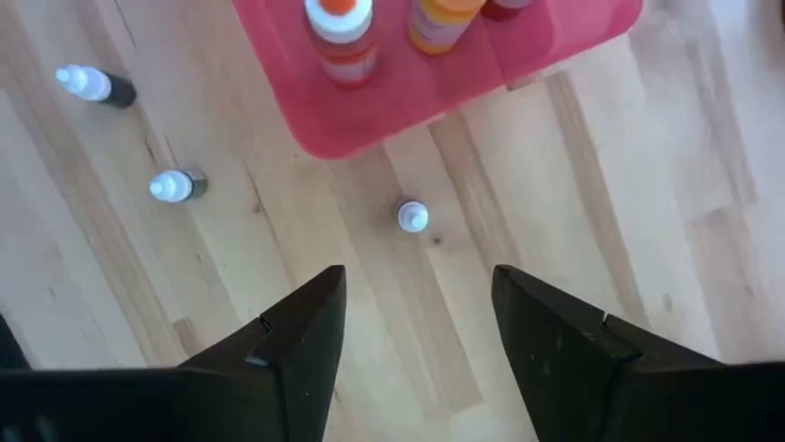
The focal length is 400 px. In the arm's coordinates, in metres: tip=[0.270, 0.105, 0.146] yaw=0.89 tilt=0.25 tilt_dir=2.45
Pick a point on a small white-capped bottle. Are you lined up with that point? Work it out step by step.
Small white-capped bottle: pixel (415, 217)
Where the gripper would land: (409, 229)
Offset right in the image: about 0.003 m
Offset up in the image: about 0.008 m
Image right, in the arm's axes = (cos(yaw), sin(yaw)) = (cos(0.89), sin(0.89)) = (0.629, 0.777)
Image up, in the arm's axes = (-sin(yaw), cos(yaw)) = (-0.777, 0.629)
Move = offset right * image right + offset up * image up = 0.003 * (0.629, 0.777) + 0.008 * (-0.777, 0.629) = (-0.004, 0.007) m
Goal = tip + move = (0.270, 0.105) + (-0.004, 0.007) = (0.266, 0.112) m
Length of the move = sqrt((-0.004)^2 + 0.007^2) = 0.008 m
Lined up (within 0.02 m)? 0.008 < 0.02, so yes
